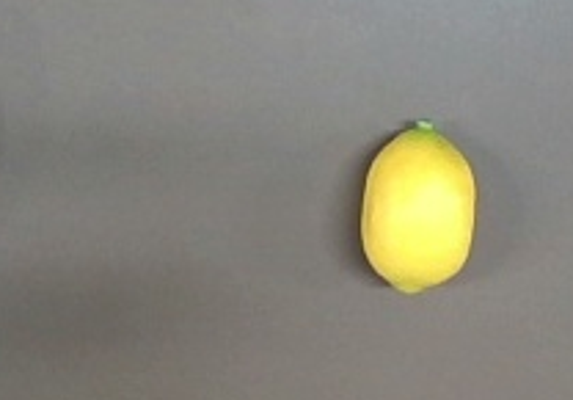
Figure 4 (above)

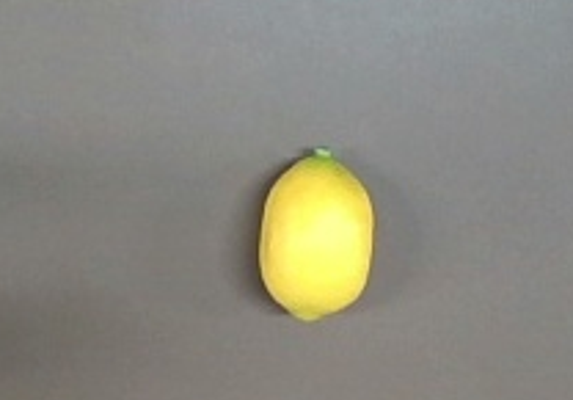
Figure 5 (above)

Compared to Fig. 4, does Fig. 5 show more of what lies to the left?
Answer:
no
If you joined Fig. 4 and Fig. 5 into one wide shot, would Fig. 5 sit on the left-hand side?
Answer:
no
